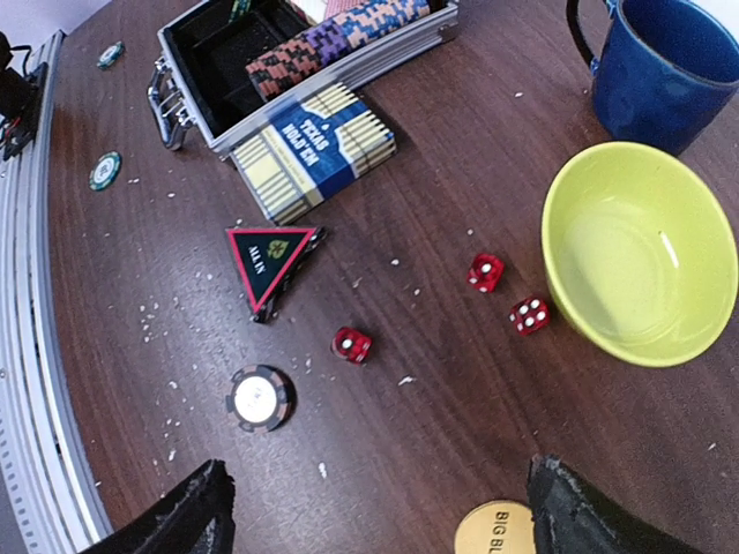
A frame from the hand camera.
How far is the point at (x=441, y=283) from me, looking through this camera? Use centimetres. 21.7 cm
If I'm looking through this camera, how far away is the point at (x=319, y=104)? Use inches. 9.6 in
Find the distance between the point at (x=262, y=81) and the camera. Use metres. 0.235 m
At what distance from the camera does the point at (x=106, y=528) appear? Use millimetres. 202 mm
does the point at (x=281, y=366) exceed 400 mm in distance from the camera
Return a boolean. false
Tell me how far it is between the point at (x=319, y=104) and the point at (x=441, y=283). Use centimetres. 14.2 cm
